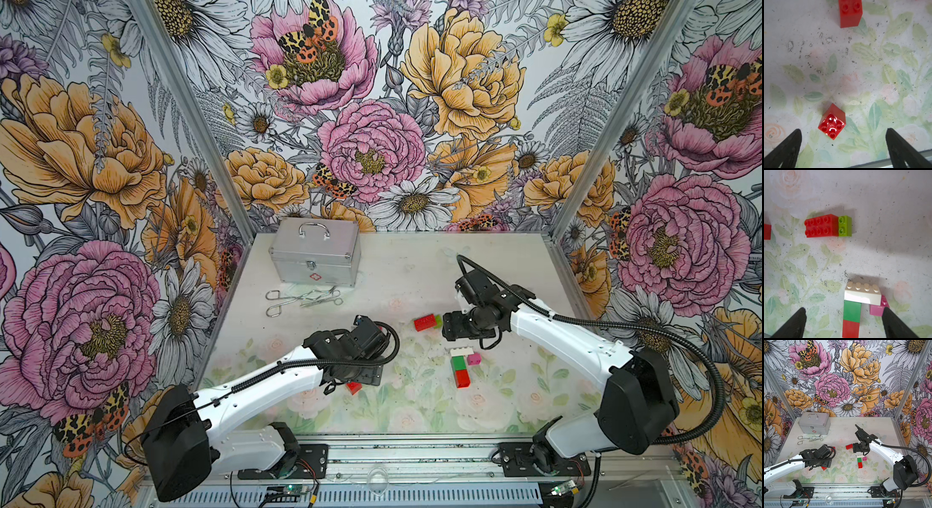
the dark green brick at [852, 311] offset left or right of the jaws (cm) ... 1.4 right
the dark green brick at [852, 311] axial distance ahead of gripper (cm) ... 5.2
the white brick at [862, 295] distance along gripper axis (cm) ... 5.8
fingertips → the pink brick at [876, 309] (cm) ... 9.5
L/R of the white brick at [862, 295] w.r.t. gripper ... right
